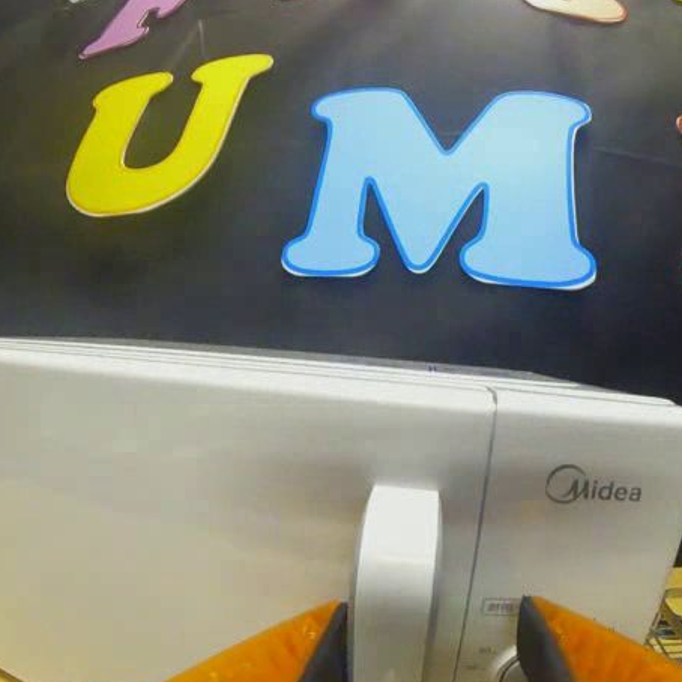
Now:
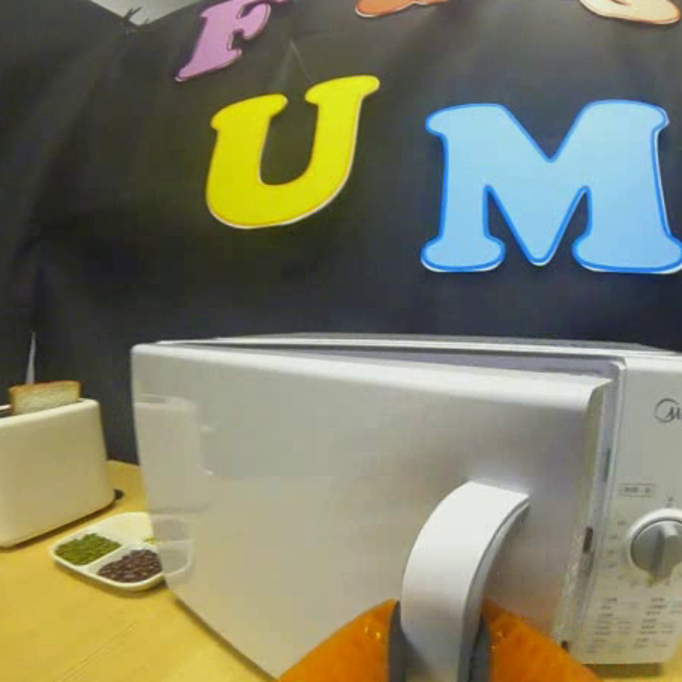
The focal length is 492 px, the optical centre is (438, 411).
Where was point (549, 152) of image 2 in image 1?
[446, 144]
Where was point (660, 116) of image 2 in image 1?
[582, 111]
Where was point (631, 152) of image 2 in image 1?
[543, 149]
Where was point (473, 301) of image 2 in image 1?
[337, 311]
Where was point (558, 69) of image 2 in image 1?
[476, 59]
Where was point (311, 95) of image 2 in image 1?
[199, 73]
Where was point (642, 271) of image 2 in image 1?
[541, 285]
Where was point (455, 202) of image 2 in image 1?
[330, 195]
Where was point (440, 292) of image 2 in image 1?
[300, 299]
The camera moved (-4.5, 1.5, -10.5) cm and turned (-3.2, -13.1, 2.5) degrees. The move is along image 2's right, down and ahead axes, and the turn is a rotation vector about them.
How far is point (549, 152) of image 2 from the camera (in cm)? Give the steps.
Match in image 1: (446, 144)
Lens distortion: too large to triangulate
Depth by eye: about 55.6 cm
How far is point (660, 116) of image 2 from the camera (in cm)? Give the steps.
Match in image 1: (582, 111)
Lens distortion: too large to triangulate
Depth by eye: about 50.9 cm
